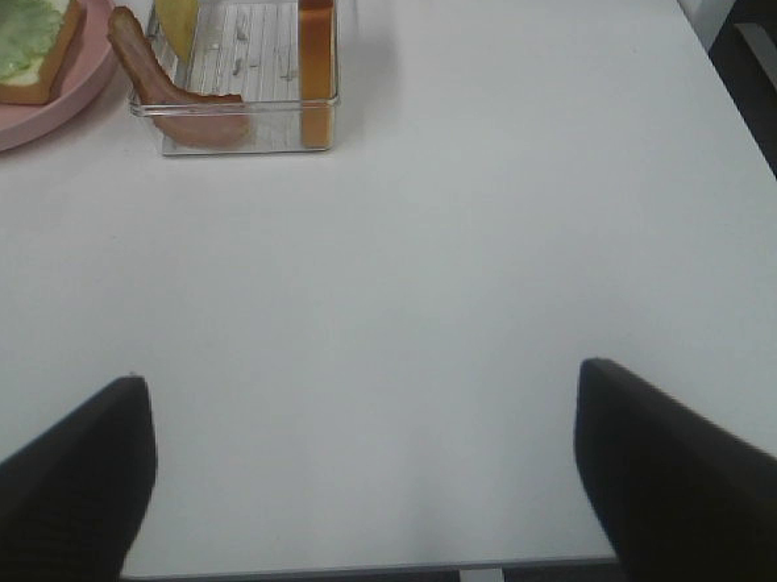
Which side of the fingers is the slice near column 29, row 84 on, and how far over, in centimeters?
Probably 21.8 cm left.
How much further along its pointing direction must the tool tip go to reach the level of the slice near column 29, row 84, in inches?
Still 14.7 in.
